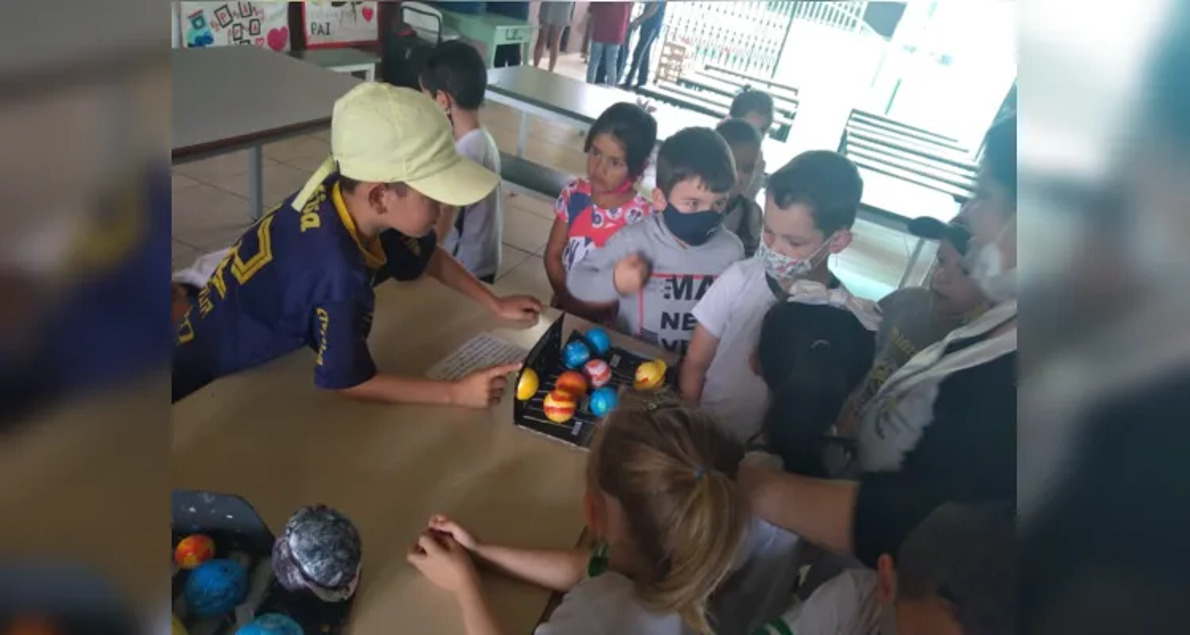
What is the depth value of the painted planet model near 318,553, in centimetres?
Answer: Around 103 centimetres.
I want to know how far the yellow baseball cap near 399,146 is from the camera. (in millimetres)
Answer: Its depth is about 1289 millimetres.
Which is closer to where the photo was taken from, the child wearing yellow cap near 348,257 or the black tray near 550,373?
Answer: That would be the child wearing yellow cap.
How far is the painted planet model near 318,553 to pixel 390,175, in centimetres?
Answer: It's about 53 centimetres.
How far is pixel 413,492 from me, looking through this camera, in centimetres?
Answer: Approximately 125 centimetres.
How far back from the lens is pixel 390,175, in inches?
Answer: Approximately 51 inches.
